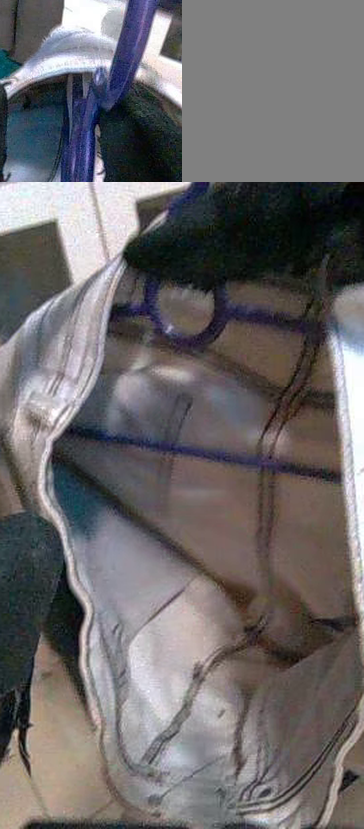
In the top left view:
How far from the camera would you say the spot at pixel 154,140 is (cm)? About 7.3 cm from the camera.
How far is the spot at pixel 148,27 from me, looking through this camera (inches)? Estimated at 2.8 in.
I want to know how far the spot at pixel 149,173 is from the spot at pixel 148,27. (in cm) About 2.8 cm apart.
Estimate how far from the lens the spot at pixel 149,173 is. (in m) The camera is 0.069 m from the spot at pixel 149,173.
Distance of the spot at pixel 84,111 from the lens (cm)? Depth: 9.0 cm.
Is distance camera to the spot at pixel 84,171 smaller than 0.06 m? No.
